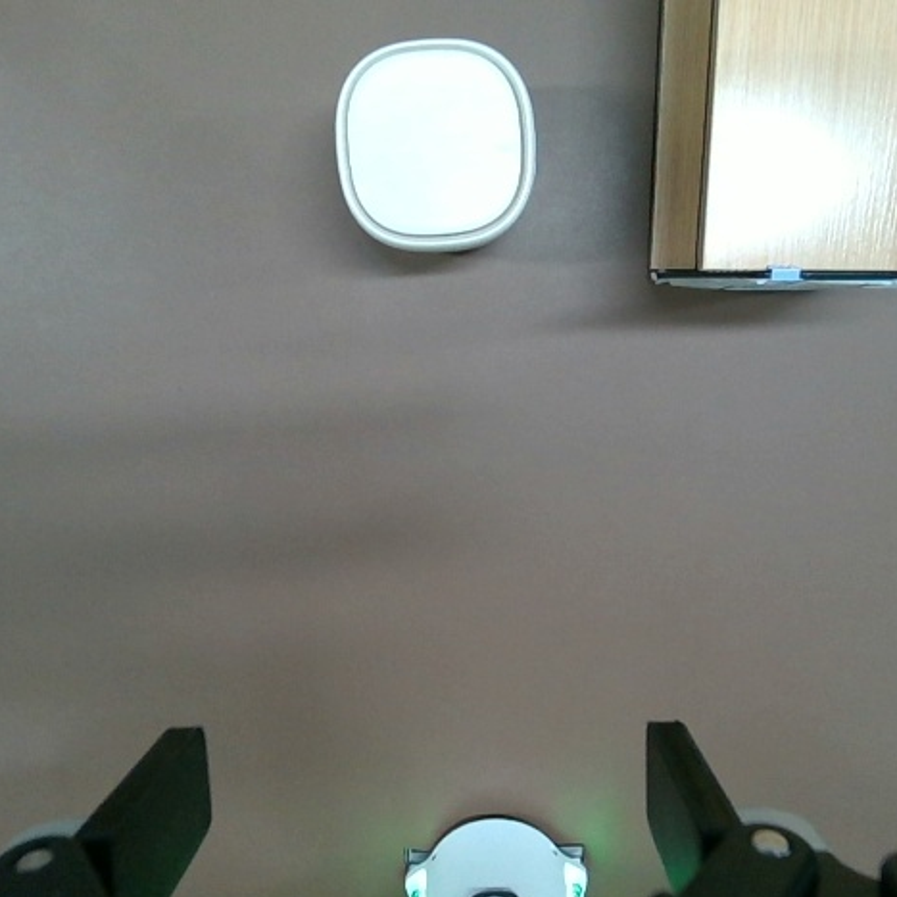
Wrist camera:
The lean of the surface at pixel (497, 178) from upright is 89 degrees.
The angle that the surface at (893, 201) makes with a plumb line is 87 degrees.
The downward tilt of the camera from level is 76 degrees.
